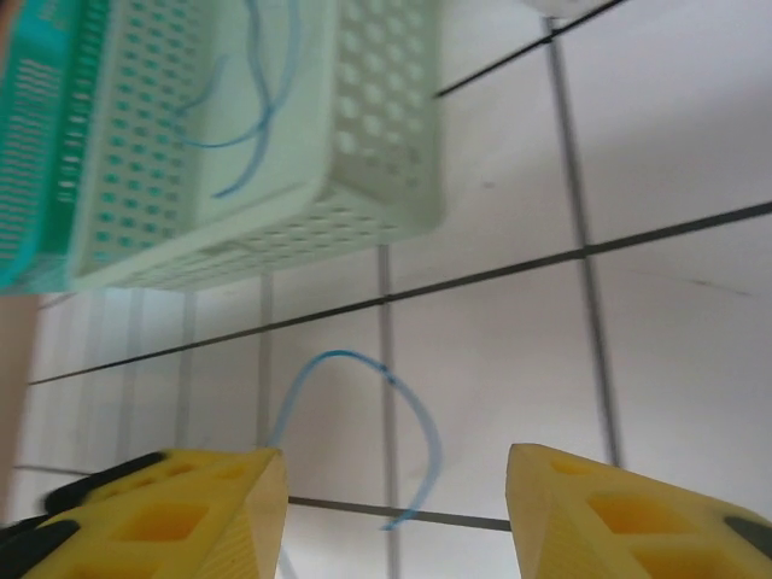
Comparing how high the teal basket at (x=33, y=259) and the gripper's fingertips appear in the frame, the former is higher.
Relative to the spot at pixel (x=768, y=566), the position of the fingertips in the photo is higher.
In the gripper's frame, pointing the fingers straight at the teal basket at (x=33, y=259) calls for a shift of 25 centimetres to the left and 5 centimetres down.
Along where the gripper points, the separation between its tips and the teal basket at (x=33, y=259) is 23 centimetres.
